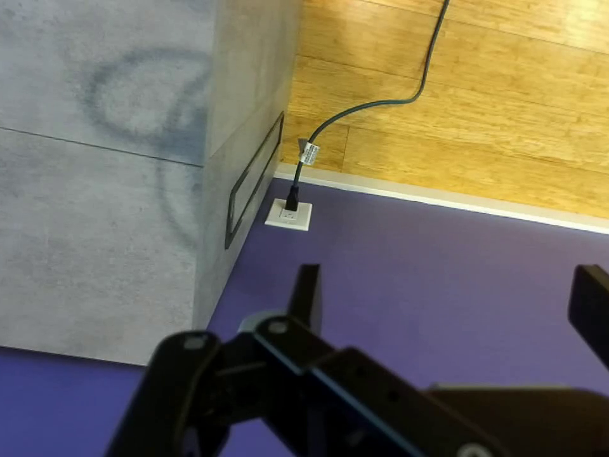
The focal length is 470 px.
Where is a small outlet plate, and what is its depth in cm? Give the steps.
Position in the image: (288, 219)
Endpoints: (270, 211), (310, 217)
Apparent size = √((310 - 270)² + (217 - 211)²) = 40 px
True size ≈ 7.7 cm
Depth = focal length × true size / apparent size = 470 × 7.7 / 40 = 90.5 cm
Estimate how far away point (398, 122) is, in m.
1.118
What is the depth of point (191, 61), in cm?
34.9
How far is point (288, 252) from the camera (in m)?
0.767
